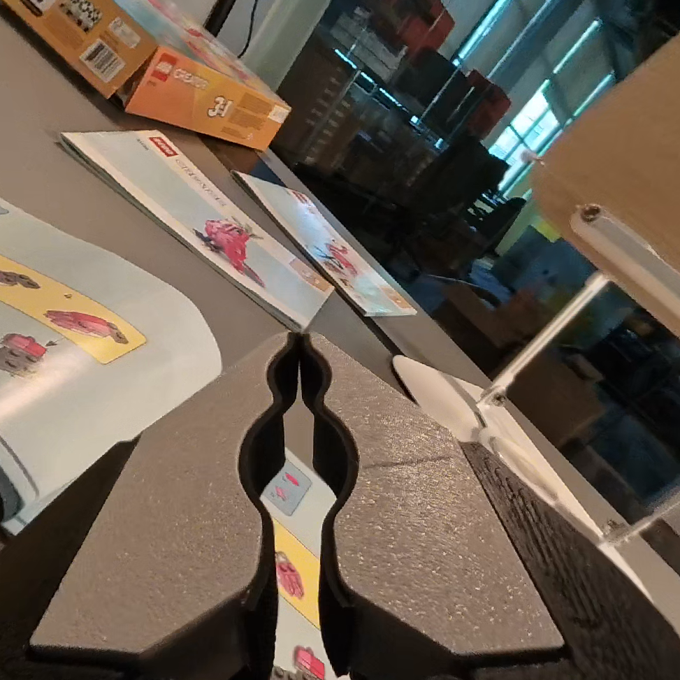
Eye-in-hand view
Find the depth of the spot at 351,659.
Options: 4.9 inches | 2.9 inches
2.9 inches
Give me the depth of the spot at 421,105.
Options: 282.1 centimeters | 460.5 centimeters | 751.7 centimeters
460.5 centimeters
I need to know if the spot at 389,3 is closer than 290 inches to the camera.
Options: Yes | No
Yes
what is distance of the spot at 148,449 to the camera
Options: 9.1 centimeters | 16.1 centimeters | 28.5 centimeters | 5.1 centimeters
9.1 centimeters
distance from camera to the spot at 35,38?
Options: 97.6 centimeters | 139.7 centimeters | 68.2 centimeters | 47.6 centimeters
47.6 centimeters
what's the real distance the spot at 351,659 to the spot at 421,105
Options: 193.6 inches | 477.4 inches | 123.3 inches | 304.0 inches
193.6 inches
